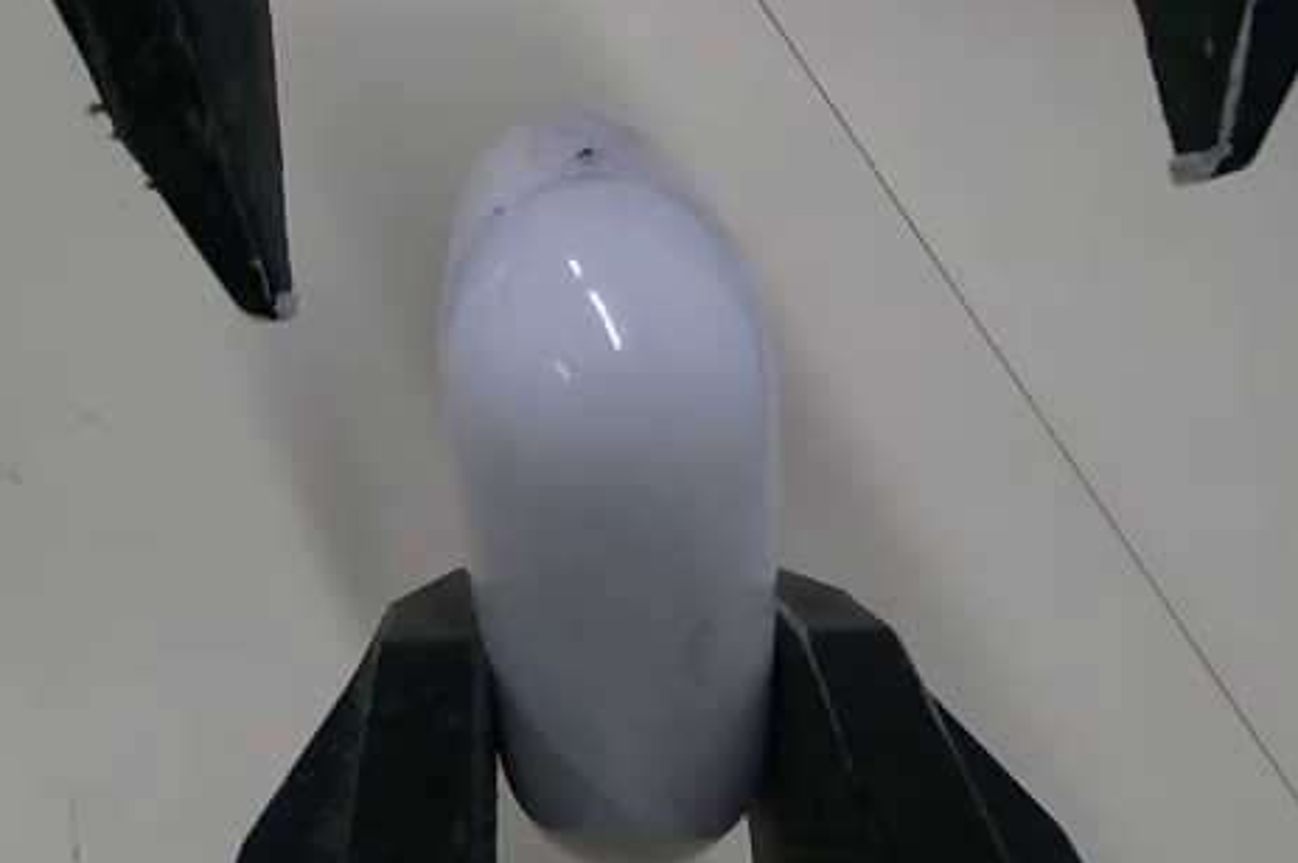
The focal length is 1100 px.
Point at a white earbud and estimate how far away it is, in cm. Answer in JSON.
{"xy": [606, 346], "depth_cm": 6.6}
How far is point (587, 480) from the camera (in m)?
0.067
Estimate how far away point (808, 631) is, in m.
0.075
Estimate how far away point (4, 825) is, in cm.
17.5
